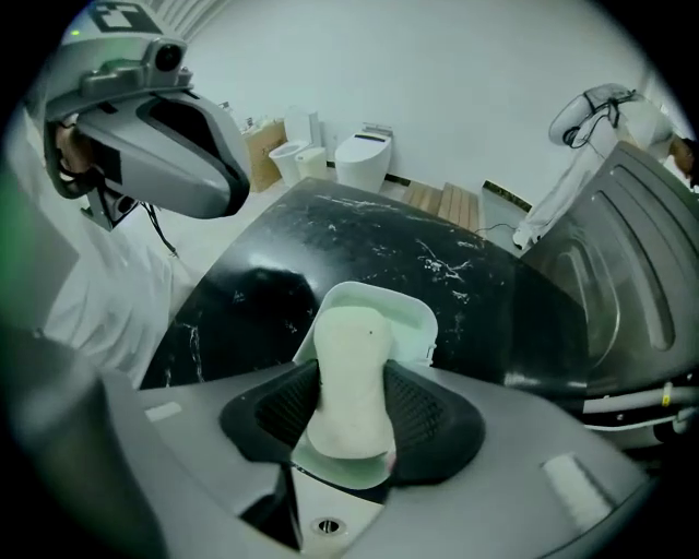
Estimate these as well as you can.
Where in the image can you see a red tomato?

I'd need a view that shows the red tomato, and this one doesn't.

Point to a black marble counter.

(328,230)

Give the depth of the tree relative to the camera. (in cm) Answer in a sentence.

There isn't a tree in this view.

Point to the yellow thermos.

I can't see the yellow thermos here.

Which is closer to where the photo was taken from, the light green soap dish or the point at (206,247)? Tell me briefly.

The light green soap dish.

